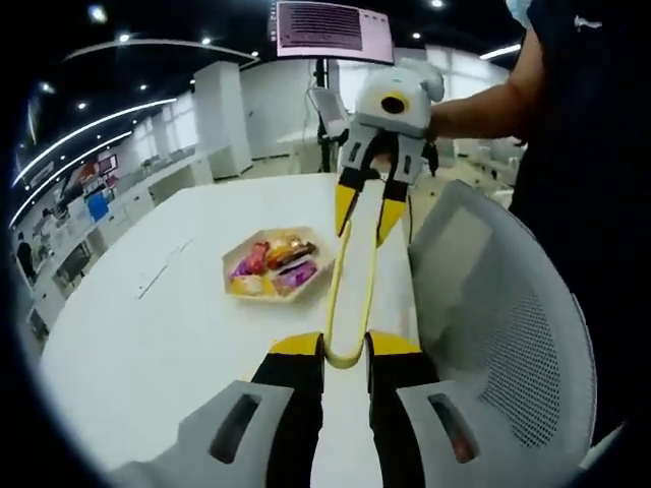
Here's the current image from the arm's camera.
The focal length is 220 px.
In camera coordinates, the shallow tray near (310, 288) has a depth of 35 centimeters.
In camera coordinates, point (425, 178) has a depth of 286 centimeters.
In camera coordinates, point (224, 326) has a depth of 28 centimeters.
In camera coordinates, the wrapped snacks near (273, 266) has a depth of 37 centimeters.
